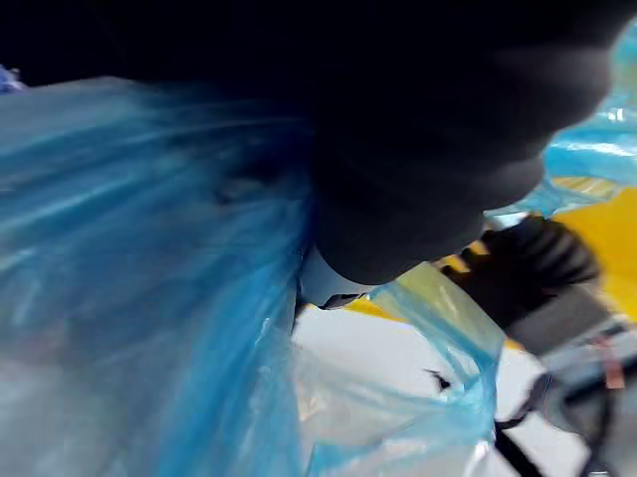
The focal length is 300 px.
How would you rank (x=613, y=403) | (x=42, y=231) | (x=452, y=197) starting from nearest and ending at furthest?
1. (x=452, y=197)
2. (x=42, y=231)
3. (x=613, y=403)

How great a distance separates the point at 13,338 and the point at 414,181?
12.3cm

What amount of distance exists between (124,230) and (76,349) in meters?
0.04

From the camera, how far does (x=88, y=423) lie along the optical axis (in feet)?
0.30

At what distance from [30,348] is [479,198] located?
134mm

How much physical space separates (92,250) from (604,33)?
140 mm

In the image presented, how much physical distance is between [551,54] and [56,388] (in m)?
0.14

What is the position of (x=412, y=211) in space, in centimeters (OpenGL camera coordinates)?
(2.1, 0.9, -7.3)

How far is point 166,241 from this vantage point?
11.1 cm

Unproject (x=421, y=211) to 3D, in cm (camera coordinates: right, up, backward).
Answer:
(2.3, 0.9, -7.2)

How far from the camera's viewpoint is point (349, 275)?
8.6cm

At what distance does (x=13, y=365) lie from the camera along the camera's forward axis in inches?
3.43

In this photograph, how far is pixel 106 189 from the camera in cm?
10.4

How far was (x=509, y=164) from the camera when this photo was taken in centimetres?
6.1

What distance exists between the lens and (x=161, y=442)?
0.10m

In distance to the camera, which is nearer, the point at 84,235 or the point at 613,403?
the point at 84,235

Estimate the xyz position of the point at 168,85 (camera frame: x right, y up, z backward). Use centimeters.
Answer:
(-5.3, 5.5, -10.2)

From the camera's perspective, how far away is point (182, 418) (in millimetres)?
108

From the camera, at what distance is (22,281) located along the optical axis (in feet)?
0.31

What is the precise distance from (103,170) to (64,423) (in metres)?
0.08

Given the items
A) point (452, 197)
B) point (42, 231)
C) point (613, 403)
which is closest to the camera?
point (452, 197)

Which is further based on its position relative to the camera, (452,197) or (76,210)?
(76,210)

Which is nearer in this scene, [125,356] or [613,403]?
[125,356]
